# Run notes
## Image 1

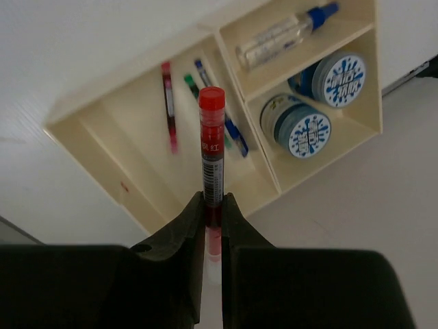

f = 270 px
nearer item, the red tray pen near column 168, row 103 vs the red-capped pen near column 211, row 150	the red-capped pen
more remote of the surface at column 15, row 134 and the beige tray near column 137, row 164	the beige tray near column 137, row 164
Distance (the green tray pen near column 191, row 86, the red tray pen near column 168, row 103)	0.03m
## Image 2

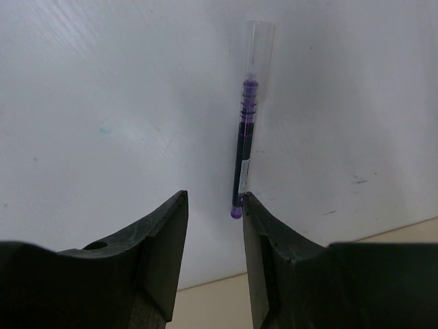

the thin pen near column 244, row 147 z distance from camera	0.18m
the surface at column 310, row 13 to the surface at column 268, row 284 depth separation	0.08m
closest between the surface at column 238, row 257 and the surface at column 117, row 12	the surface at column 117, row 12
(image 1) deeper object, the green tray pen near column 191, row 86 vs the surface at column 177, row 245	the green tray pen near column 191, row 86
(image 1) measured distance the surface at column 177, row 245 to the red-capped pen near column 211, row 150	0.04m
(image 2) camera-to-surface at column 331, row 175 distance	0.20m
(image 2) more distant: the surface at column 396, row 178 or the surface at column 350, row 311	the surface at column 396, row 178
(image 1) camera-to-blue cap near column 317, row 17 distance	0.30m
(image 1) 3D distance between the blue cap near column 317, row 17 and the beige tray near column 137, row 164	0.28m
